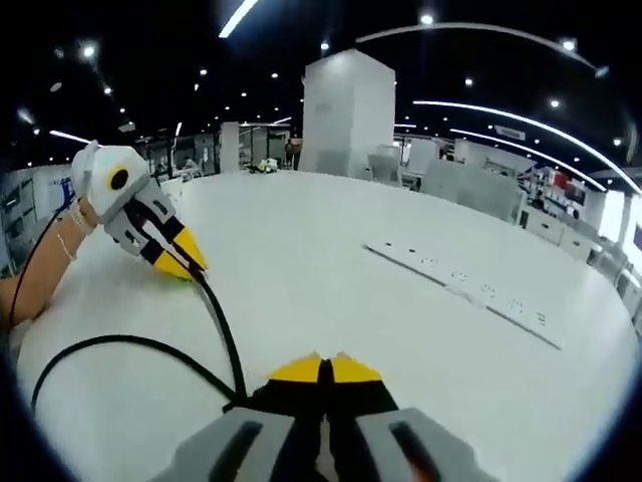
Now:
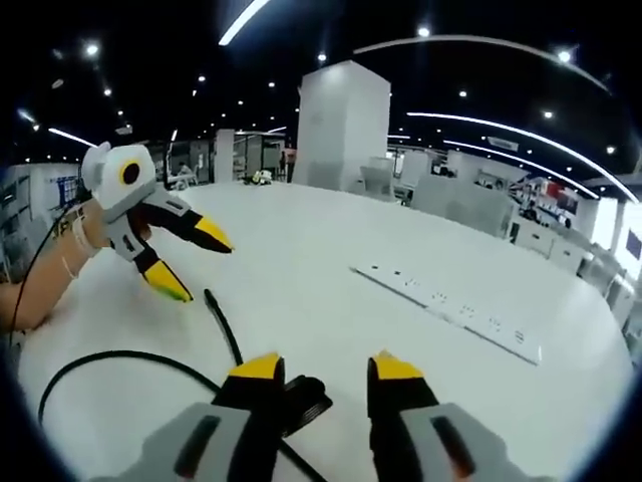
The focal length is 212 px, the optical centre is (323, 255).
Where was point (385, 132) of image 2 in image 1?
[392, 120]
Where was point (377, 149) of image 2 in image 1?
[384, 137]
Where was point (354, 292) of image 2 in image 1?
[367, 270]
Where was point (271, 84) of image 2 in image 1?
[274, 75]
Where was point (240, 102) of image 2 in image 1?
[243, 94]
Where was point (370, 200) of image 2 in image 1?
[379, 185]
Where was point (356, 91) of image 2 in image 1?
[361, 80]
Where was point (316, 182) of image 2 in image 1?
[323, 169]
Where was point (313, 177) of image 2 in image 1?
[320, 165]
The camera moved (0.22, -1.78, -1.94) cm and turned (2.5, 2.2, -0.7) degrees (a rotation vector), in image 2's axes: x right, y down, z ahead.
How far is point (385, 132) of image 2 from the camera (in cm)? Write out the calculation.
In image 1: (392, 120)
Lens distortion: too large to triangulate
Depth ≈ 286.3 cm
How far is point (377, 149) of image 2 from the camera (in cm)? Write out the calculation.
In image 1: (384, 137)
Lens distortion: too large to triangulate
Depth ≈ 287.9 cm
